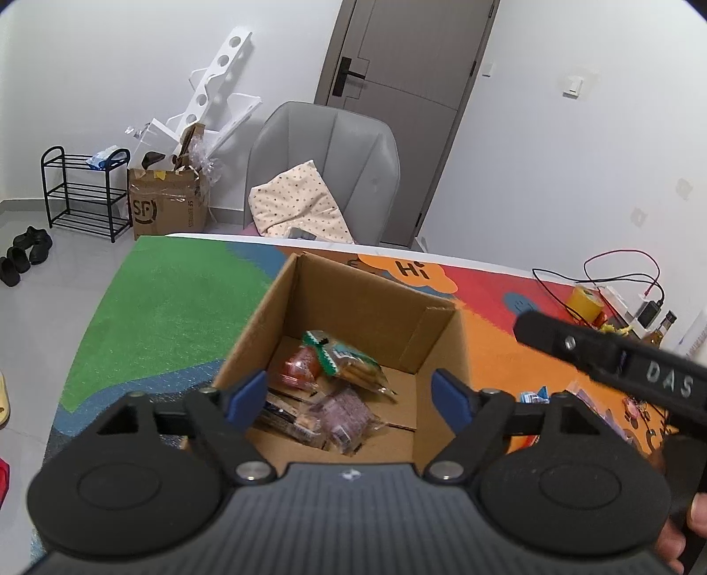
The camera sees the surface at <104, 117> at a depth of 51.8 inches.
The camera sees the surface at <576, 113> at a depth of 37.2 inches.
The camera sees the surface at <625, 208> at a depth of 30.7 inches.
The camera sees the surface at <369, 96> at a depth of 64.7 inches.
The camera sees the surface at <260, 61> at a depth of 55.3 inches.
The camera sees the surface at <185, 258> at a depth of 16.2 inches.
